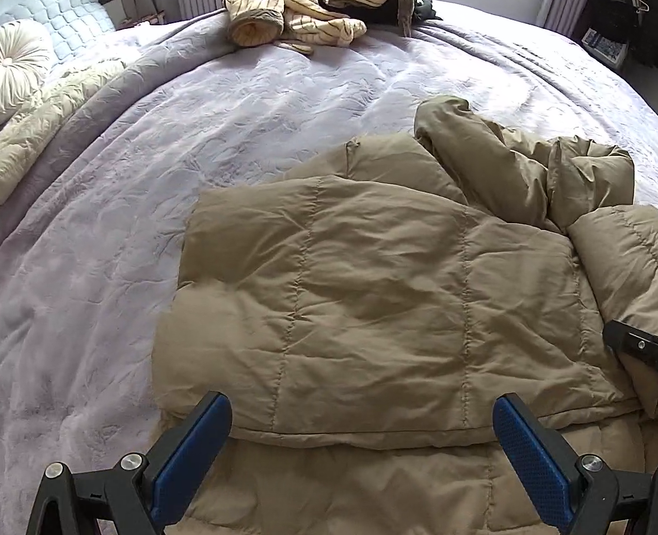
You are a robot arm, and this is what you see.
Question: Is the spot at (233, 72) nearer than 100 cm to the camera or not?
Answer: yes

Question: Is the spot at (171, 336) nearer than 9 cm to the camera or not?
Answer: no

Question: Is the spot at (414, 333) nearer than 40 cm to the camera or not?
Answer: yes

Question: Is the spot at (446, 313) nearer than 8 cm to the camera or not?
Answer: no

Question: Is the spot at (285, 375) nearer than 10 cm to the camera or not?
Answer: no

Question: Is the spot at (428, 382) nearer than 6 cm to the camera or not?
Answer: no

